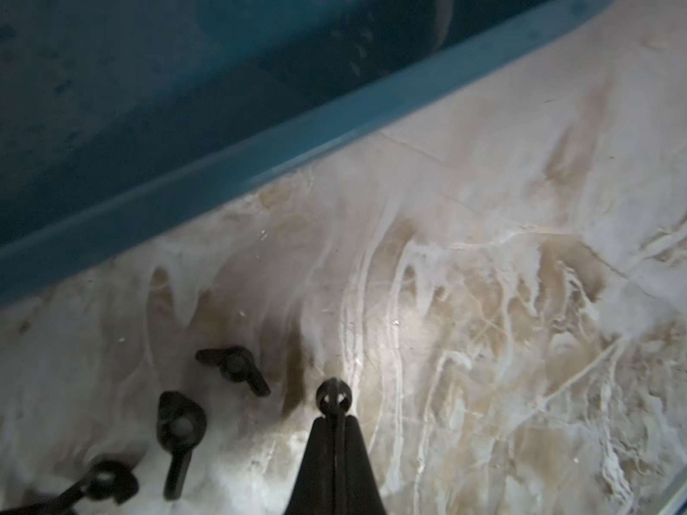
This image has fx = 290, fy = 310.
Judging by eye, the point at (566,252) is 0.139 m from the camera.
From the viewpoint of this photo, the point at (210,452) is 0.101 m away.
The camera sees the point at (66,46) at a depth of 0.081 m.
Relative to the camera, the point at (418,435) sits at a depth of 0.124 m.
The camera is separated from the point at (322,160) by 0.107 m.
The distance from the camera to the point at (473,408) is 0.131 m.
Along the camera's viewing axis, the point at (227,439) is 0.103 m out.
